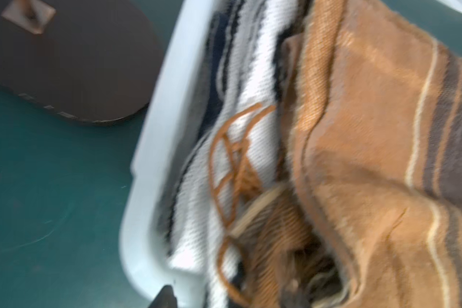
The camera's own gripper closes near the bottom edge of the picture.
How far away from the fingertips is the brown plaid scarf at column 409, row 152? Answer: About 17.2 centimetres.
